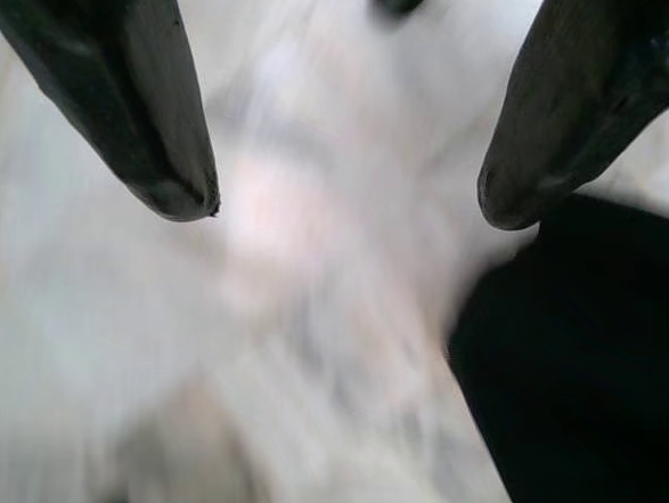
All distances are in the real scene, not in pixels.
Q1. Checking: how far is point [385, 497] from point [72, 446]?
A1. About 58.3cm.

Q2. depth of point [72, 446]
A2. About 83.1cm.

Q3. So is point [196, 213] further from the camera than 20cm, would you say?
A3. No.

Q4. Say the depth of point [357, 50].
A4. About 61.1cm.

